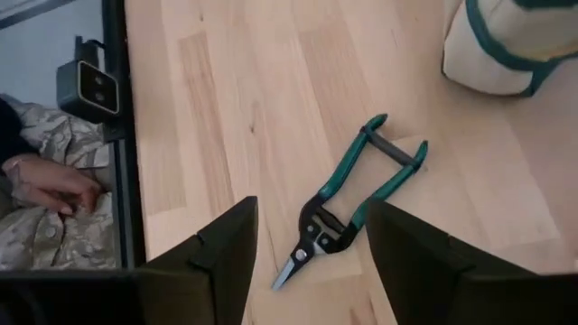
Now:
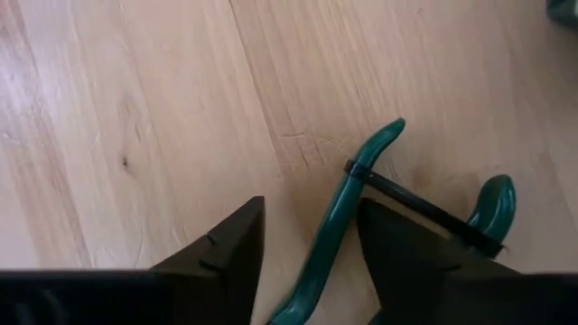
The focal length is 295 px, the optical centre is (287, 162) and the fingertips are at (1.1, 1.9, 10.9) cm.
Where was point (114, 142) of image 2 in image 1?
[247, 121]
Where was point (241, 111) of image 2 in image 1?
[308, 105]
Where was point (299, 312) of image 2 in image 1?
[328, 191]
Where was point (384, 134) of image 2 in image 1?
[377, 119]
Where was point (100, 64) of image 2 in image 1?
[245, 87]
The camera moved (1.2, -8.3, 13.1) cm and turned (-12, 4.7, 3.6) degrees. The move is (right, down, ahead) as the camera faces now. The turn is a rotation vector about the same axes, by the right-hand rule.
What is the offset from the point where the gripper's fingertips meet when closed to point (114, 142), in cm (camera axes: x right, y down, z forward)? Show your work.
Same point in image 1: (247, 121)
Lens distortion: small
With the camera's turn undone = (247, 121) rotated by (12, -4.7, -3.6) degrees = (214, 58)
Parallax in x = 214 - 114 = 100 px
Pixels from centre = 214 - 287 = -73 px
Depth = (focal length · move right - pixels from centre · move ahead) / parallax = (295 · 1.2 - (-73) · 13.1) / 100 = (354 - (-956.3)) / 100 = 1310.3 / 100 = 13.1 cm
Right of the camera = (x - centre x) · depth / focal length = (114 - 287) · 13.1 / 295 = -7.7 cm
Down from the camera = (y - centre y) · depth / focal length = (142 - 162) · 13.1 / 295 = -0.9 cm
From the fingertips = (right, down, depth) - fingertips = (-7.7, -0.9, 13.1) - (1.1, 1.9, 10.9) = (-8.8, -2.8, 2.2) cm
Between the fingers? no
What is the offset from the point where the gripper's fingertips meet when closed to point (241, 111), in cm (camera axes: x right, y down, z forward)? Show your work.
Same point in image 1: (308, 105)
Lens distortion: small
With the camera's turn undone = (308, 105) rotated by (12, -4.7, -3.6) degrees = (278, 37)
Parallax in y = 37 - 111 = -74 px
Pixels from centre = 37 - 162 = -125 px
Depth = (focal length · move down - pixels from centre · move ahead) / parallax = (295 · (-8.3) - (-125) · 13.1) / (-74) = (-2448.5 - (-1637.5)) / (-74) = -811 / (-74) = 11.0 cm
Right of the camera = (x - centre x) · depth / focal length = (241 - 287) · 11.0 / 295 = -1.7 cm
Down from the camera = (y - centre y) · depth / focal length = (111 - 162) · 11.0 / 295 = -1.9 cm
From the fingertips = (right, down, depth) - fingertips = (-1.7, -1.9, 11.0) - (1.1, 1.9, 10.9) = (-2.8, -3.8, 0.1) cm
Between the fingers? no
